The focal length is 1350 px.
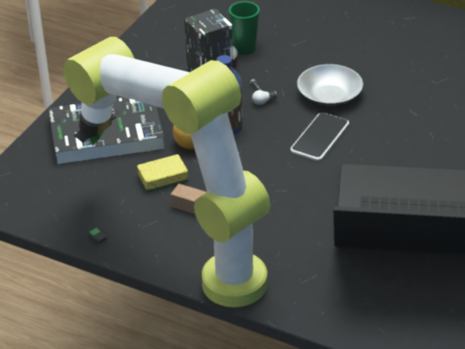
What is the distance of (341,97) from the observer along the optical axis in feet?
9.53

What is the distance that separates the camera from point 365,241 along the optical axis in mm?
2494

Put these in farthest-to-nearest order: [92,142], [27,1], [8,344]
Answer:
[27,1]
[8,344]
[92,142]

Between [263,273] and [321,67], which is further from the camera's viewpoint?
[321,67]

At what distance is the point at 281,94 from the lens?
9.591 ft

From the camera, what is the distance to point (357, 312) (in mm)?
2416

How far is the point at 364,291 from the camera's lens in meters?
2.46

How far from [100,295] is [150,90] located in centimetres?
142.7

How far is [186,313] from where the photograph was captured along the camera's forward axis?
356.9cm

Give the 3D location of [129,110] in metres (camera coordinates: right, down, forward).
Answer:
(-0.216, -0.134, 2.836)

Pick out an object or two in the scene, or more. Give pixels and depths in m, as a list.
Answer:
- bulb (263,97): 2.875 m
- phone (320,137): 2.792 m

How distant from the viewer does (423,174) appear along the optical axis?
2.69 meters

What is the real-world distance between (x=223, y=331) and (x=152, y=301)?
22.4 cm

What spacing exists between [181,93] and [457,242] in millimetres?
608

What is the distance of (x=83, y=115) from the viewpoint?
99.23 inches

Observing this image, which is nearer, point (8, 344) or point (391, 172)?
point (391, 172)

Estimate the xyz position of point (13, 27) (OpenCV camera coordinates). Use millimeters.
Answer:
(-754, -506, 4636)

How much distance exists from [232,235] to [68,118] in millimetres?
648
